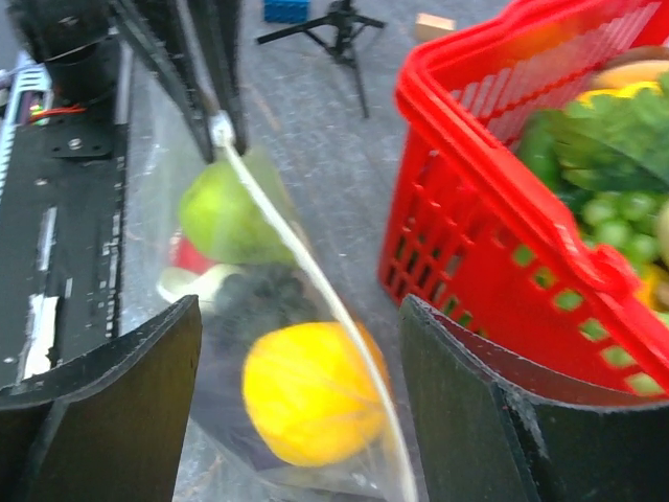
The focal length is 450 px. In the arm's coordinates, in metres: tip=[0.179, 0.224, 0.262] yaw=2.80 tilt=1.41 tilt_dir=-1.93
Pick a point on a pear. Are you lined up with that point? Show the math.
Pear: at (227, 230)
Where the gripper would land, going straight down: (280, 372)
Offset right in the image ≈ -0.033 m
Offset up in the image ≈ 0.087 m
Image right, in the arm's axes = (cos(yaw), sin(yaw)) = (cos(2.80), sin(2.80)) = (-0.942, 0.335)
Image up, in the arm's axes = (-sin(yaw), cos(yaw)) = (-0.335, -0.942)
Move = offset right × image right + offset up × image up = -0.033 × (-0.942, 0.335) + 0.087 × (-0.335, -0.942) = (0.002, -0.093) m
Goal = tip + move = (0.179, 0.224) + (0.002, -0.093) = (0.181, 0.131) m
Length of the move = √(0.002² + (-0.093)²) = 0.093 m
Lined up (within 0.02 m)? 0.093 ≥ 0.02, so no
